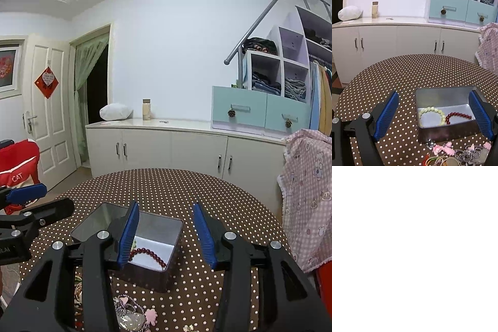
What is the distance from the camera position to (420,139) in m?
0.191

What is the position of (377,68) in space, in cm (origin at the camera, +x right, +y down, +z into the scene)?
(-13.6, -5.0, 40.8)

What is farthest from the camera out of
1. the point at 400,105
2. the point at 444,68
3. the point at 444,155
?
the point at 444,68

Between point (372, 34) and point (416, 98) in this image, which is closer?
point (416, 98)

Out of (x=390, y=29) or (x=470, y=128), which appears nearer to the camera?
(x=470, y=128)

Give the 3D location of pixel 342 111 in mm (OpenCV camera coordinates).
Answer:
(-181, 78, 244)

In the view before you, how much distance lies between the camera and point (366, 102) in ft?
0.914

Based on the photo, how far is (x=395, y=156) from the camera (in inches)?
7.06

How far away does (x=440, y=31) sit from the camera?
898 mm

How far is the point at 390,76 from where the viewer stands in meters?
0.374

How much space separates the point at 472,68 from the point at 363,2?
4.728ft

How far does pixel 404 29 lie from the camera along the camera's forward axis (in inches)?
35.06

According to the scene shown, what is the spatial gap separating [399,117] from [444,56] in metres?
0.364

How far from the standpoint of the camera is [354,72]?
3.764 ft

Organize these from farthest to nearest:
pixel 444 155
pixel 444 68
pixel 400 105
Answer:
1. pixel 444 68
2. pixel 400 105
3. pixel 444 155

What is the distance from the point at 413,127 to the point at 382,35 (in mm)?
885

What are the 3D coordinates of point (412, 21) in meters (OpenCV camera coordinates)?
(-0.039, -0.559, 0.959)

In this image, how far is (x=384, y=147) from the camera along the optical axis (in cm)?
19.2

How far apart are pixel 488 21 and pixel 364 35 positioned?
1.222 m

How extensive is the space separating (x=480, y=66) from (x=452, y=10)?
0.624 metres

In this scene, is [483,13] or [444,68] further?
[483,13]

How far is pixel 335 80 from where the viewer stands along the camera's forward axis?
54.73 inches

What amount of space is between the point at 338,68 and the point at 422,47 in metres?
0.972
